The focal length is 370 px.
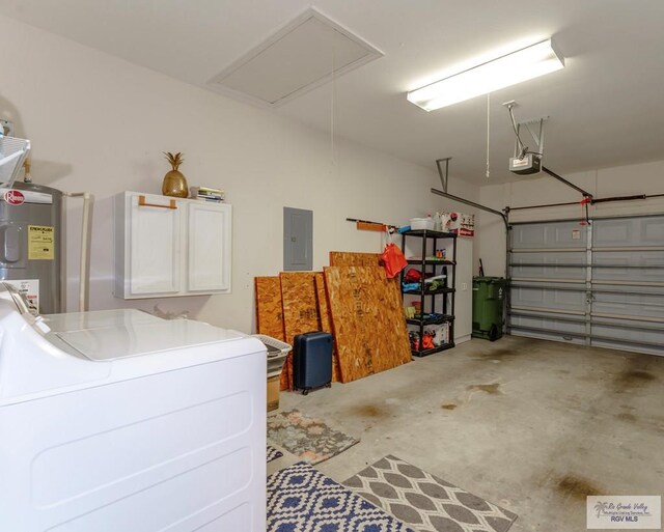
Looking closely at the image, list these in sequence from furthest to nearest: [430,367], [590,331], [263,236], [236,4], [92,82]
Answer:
[590,331]
[430,367]
[263,236]
[92,82]
[236,4]

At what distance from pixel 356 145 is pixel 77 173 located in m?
3.27

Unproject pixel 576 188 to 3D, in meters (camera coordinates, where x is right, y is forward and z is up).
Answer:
(4.04, 6.12, 1.29)

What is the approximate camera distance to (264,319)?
152 inches

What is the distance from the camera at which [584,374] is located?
460 centimetres

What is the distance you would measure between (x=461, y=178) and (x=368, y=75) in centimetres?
437

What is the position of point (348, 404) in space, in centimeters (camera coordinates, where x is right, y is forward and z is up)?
(15, 353, -133)

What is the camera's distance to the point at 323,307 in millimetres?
4328

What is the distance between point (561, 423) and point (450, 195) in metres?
3.88

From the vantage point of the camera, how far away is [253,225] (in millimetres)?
3832

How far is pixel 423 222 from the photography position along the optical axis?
5375 millimetres

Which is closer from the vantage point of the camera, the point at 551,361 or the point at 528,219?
the point at 551,361

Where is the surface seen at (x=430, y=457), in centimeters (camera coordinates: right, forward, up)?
(69, 262, -136)

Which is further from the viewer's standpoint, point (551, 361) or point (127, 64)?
point (551, 361)

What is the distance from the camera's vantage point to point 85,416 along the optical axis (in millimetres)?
987

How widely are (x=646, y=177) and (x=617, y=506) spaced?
5.63 meters

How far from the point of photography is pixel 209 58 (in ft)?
9.48

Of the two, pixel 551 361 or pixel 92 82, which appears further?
pixel 551 361

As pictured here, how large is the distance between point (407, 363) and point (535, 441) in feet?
7.19

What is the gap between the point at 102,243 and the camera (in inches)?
112

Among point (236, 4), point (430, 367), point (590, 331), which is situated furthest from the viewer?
point (590, 331)

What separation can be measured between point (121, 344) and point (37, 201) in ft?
5.10

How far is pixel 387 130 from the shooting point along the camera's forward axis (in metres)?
4.43
